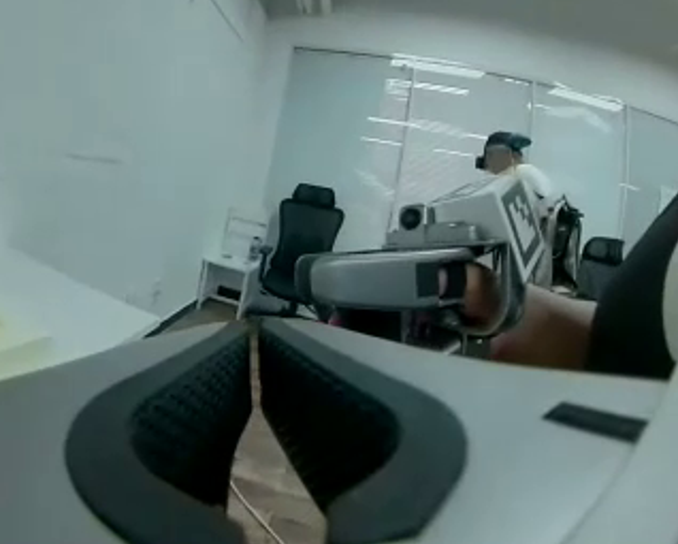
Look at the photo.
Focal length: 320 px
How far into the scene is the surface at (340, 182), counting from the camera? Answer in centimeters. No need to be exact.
280
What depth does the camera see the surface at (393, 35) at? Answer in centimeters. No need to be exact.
247
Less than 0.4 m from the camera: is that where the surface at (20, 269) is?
No.
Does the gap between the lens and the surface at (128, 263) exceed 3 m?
No.
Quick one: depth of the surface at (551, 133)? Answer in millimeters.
2711
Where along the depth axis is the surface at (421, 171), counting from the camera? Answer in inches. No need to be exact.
110
